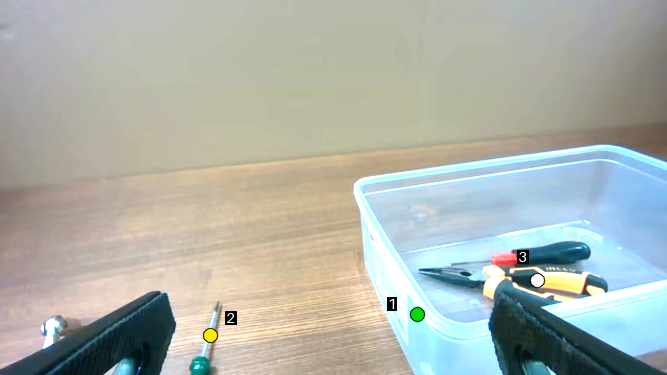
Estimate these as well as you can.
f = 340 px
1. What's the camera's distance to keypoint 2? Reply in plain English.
It's 0.292 meters away.
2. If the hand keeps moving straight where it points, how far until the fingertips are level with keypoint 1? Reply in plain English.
About 0.082 meters, forward only.
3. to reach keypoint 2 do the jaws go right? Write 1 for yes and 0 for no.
0
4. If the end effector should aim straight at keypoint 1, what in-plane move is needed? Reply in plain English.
It needs 0.052 meters to the right and 0.089 meters down.
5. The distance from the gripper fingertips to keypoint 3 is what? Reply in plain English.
About 0.295 meters.
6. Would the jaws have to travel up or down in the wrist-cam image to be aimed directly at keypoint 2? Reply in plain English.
Nudge it down.
